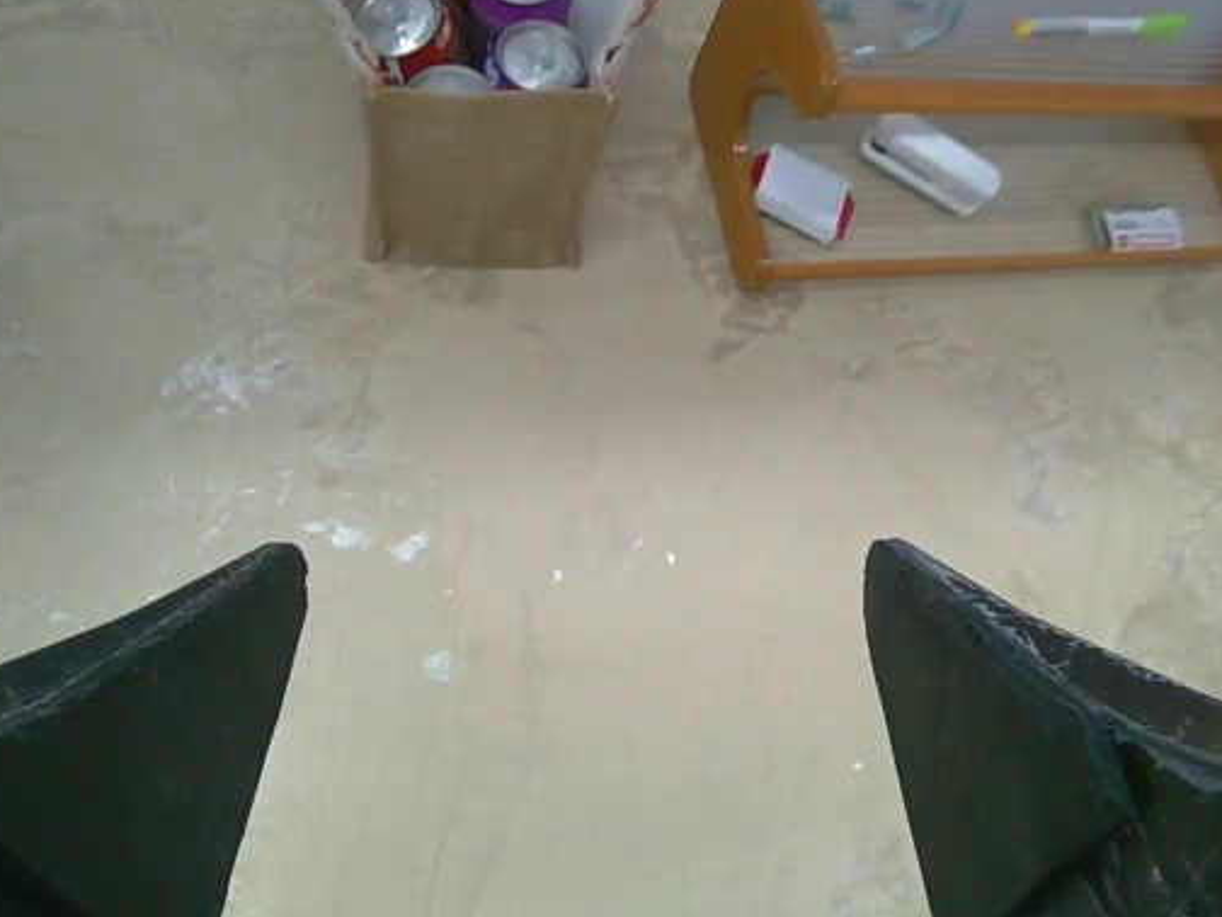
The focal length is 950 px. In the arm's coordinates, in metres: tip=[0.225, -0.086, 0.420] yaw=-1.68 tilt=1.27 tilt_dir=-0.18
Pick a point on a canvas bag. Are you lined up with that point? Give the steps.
Canvas bag: at (481, 178)
Going straight down, the gripper lands at: (450, 754)
Gap right in the image ≈ -0.010 m (measured parallel to the ground, though from here the point appears right of the landing spot)
Gap up in the image ≈ 0.307 m
Image right, in the arm's axes = (cos(yaw), sin(yaw)) = (cos(-1.68), sin(-1.68)) = (-0.109, -0.994)
Image up, in the arm's axes = (-sin(yaw), cos(yaw)) = (0.994, -0.109)
Move = gap right × image right + gap up × image up = -0.010 × (-0.109, -0.994) + 0.307 × (0.994, -0.109) = (0.306, -0.024) m
New position = tip + move = (0.225, -0.086) + (0.306, -0.024) = (0.531, -0.110) m
Length of the move = √(0.306² + (-0.024)²) = 0.307 m
Lined up (within 0.02 m)? 0.307 ≥ 0.02, so no
